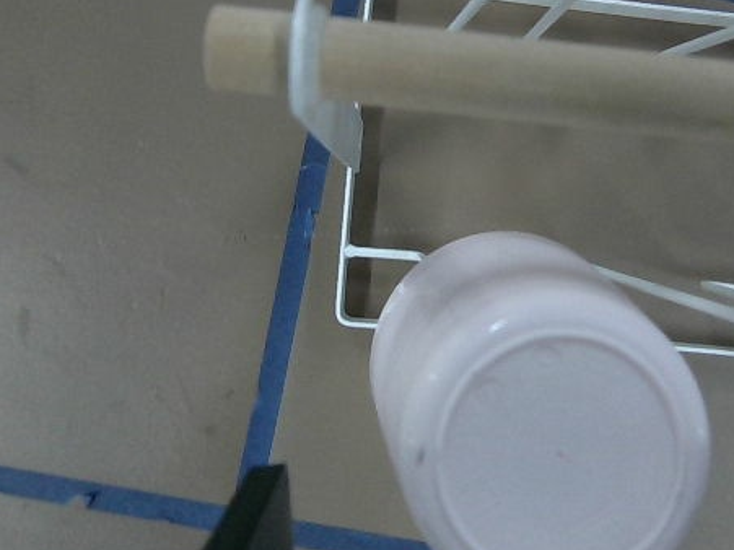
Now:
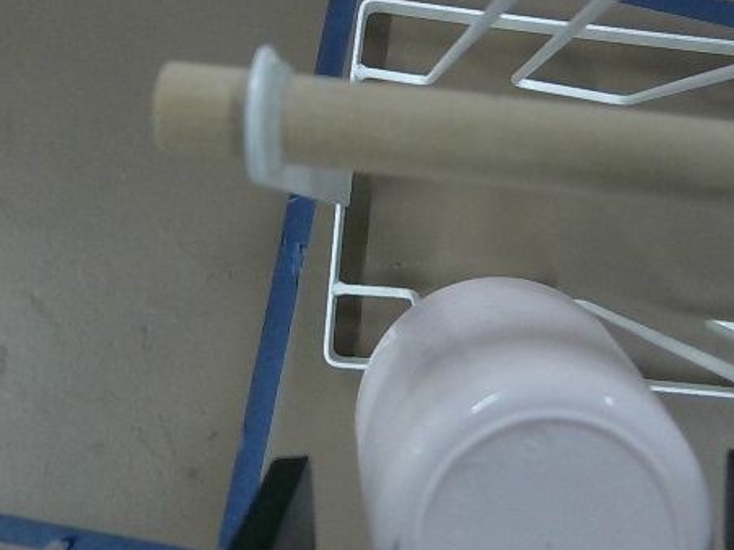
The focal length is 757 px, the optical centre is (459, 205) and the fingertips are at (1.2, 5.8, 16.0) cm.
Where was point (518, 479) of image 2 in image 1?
[531, 393]
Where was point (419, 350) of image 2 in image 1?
[436, 287]
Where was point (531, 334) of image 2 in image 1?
[540, 270]
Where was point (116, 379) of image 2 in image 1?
[135, 340]
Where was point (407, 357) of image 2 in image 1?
[425, 293]
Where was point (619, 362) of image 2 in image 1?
[622, 292]
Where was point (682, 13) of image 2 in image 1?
out of view
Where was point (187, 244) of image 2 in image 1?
[203, 210]
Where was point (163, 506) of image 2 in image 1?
[181, 462]
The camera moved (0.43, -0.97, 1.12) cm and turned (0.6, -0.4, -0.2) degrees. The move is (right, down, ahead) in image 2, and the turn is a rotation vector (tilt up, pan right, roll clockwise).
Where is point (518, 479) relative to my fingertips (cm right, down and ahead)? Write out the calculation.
Match in image 1: (531, 393)
Lens distortion: small
With the camera's turn undone = (531, 393) rotated by (-0.6, 0.4, 0.2) degrees = (536, 402)
Shift in y = 402 - 479 = -77 px
Pixels from centre = 402 - 205 = 197 px
Depth = (focal length * move down - pixels from centre * move ahead) / shift = (757 * (-0.97) - 197 * 1.12) / (-77) = (-734.29 - 220.64) / (-77) = -954.93 / (-77) = 12.4 cm
Right of the camera = (x - centre x) * depth / focal length = (518 - 459) * 12.4 / 757 = 1.0 cm
Down from the camera = (y - centre y) * depth / focal length = (479 - 205) * 12.4 / 757 = 4.5 cm
From the fingertips = (right, down, depth) - fingertips = (1.0, 4.5, 12.4) - (1.2, 5.8, 16.0) = (-0.2, -1.3, -3.6) cm
Between the fingers? maybe
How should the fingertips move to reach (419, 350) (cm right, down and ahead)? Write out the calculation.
Match in image 1: (436, 287)
Lens distortion: small
With the camera's turn undone = (436, 287) rotated by (-0.6, 0.4, 0.2) degrees = (441, 295)
Shift in y = 295 - 350 = -55 px
Pixels from centre = 295 - 205 = 90 px
Depth = (focal length * move down - pixels from centre * move ahead) / shift = (757 * (-0.97) - 90 * 1.12) / (-55) = (-734.29 - 100.8) / (-55) = -835.09 / (-55) = 15.2 cm
Right of the camera = (x - centre x) * depth / focal length = (419 - 459) * 15.2 / 757 = -0.8 cm
Down from the camera = (y - centre y) * depth / focal length = (350 - 205) * 15.2 / 757 = 2.9 cm
From the fingertips = (right, down, depth) - fingertips = (-0.8, 2.9, 15.2) - (1.2, 5.8, 16.0) = (-2.0, -2.9, -0.8) cm
Between the fingers? no
